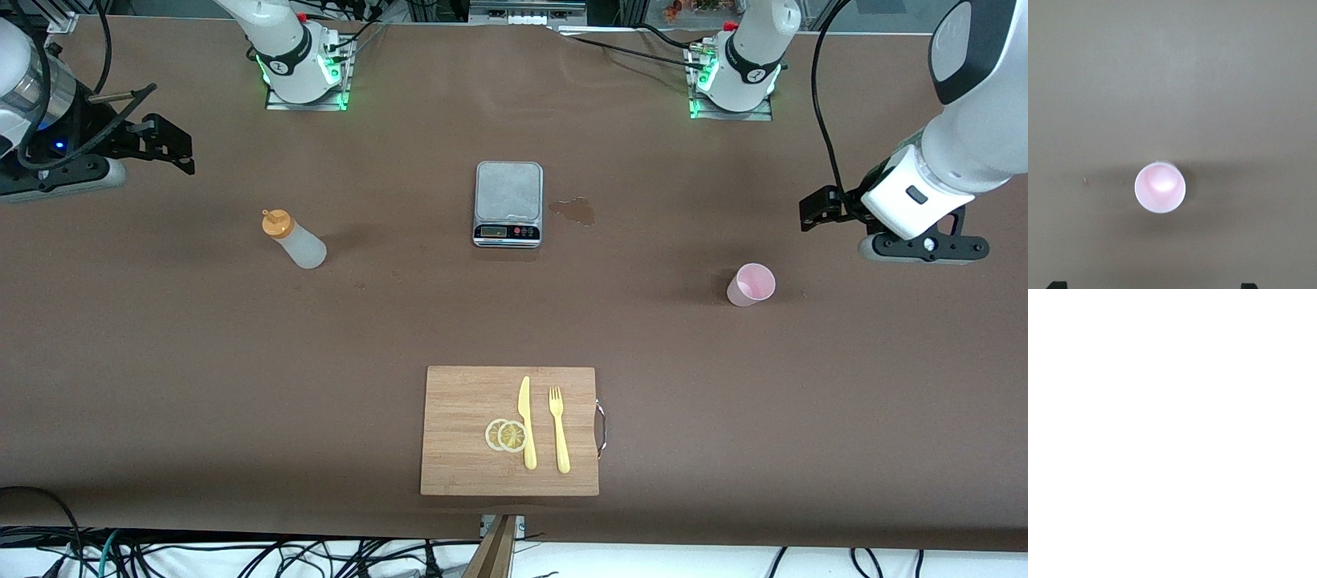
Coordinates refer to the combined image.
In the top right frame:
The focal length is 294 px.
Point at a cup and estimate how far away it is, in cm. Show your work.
Location: (1160, 188)
Endpoints: (1134, 188), (1185, 188)
Span in the image = 1185 - 1134 = 51 px
True span ≈ 8.5 cm
Distance from the camera = focal length · true span / span in the image = 294 · 8.5 / 51 = 49.0 cm
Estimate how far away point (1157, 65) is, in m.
0.474
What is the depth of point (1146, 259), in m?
0.553
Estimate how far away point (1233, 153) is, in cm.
50.6
